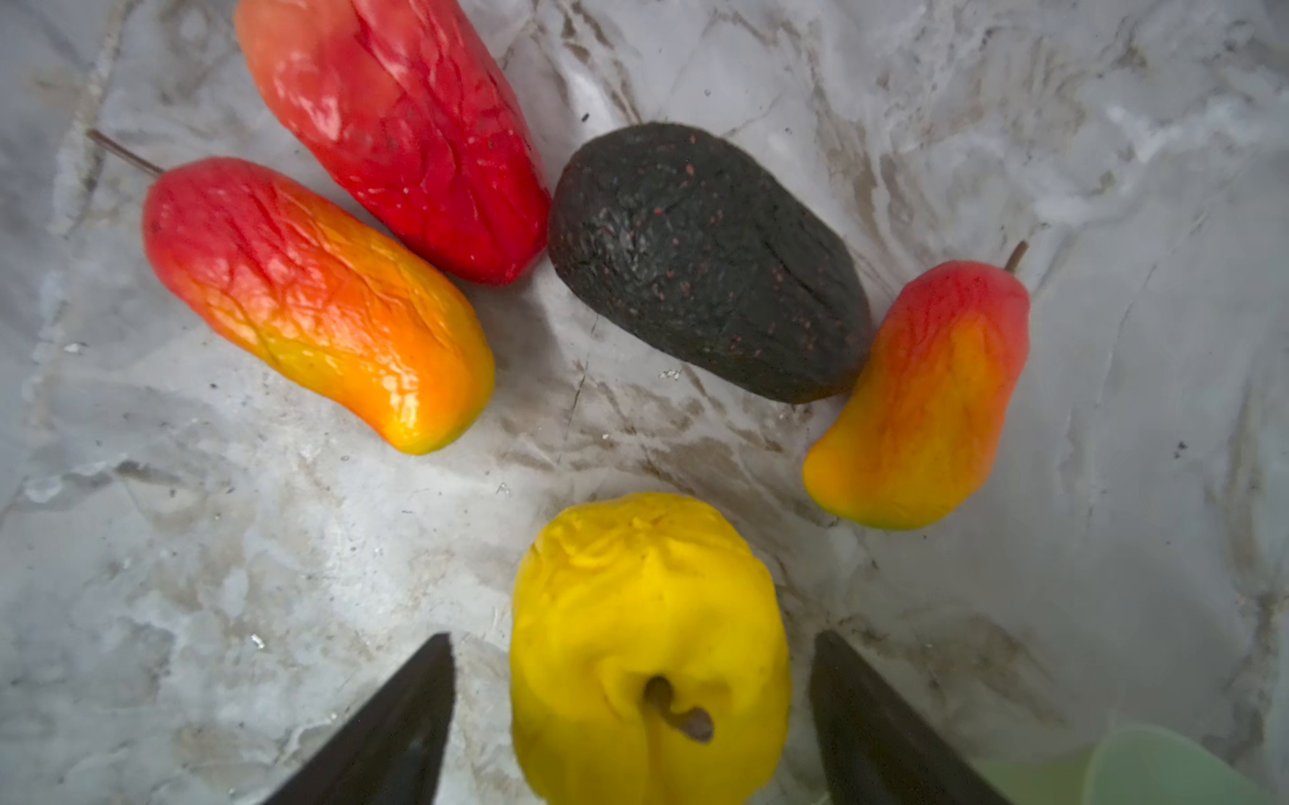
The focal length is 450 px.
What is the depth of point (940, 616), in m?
0.159
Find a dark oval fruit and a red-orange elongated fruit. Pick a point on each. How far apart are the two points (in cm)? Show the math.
Dark oval fruit: pixel (691, 249), depth: about 9.9 cm
Red-orange elongated fruit: pixel (289, 275), depth: about 9.3 cm
Difference in the image plane: about 8.4 cm
Depth difference = 9.9 - 9.3 = 0.6 cm
Total distance = sqrt(difference in the image plane^2 + depth difference^2) = sqrt(8.4^2 + 0.6^2) = 8.4 cm
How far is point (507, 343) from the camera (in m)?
0.137
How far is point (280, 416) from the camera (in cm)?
12.9
